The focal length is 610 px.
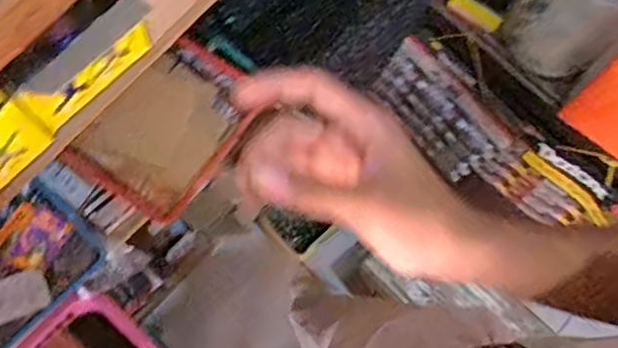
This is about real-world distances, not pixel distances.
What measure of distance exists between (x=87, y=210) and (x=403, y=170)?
0.62 meters

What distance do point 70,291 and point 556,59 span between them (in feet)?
2.50

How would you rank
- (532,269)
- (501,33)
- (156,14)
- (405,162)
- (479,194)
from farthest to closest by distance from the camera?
1. (479,194)
2. (501,33)
3. (156,14)
4. (532,269)
5. (405,162)

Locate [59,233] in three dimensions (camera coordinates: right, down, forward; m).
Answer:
(-0.359, 0.086, 0.847)

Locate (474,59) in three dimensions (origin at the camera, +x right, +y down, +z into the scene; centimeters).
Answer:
(25.3, -17.2, 99.0)

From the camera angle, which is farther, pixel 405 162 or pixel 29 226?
pixel 29 226

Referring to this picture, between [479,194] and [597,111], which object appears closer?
[597,111]

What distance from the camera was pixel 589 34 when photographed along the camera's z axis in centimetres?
84.4

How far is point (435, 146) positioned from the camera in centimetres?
126.0

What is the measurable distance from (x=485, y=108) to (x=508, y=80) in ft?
0.32

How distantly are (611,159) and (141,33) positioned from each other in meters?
0.67

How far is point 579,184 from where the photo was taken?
102.5 cm

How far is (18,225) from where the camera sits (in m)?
0.86

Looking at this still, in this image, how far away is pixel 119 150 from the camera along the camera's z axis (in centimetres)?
84.3

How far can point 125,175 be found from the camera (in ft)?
2.77

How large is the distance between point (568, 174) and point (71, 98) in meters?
0.78

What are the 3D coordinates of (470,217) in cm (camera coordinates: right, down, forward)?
(8.8, 2.5, 34.3)

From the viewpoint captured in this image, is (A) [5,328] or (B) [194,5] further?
(A) [5,328]

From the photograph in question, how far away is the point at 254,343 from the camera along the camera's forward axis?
4.640 ft

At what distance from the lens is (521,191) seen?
1153mm

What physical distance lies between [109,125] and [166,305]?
25.05 inches

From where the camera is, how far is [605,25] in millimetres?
825

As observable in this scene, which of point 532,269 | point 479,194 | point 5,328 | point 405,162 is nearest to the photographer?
point 405,162
